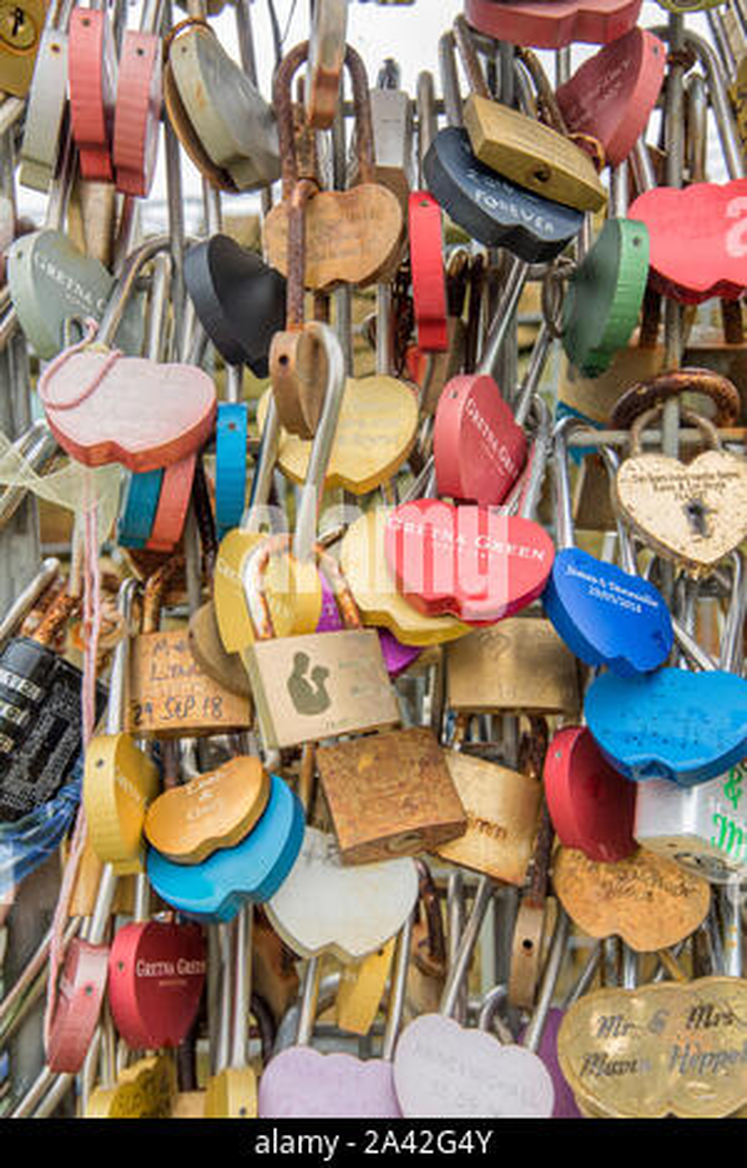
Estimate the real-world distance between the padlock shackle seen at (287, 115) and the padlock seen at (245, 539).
about 114 mm

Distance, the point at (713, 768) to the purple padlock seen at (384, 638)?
about 92 mm

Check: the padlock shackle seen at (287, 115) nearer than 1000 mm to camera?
yes

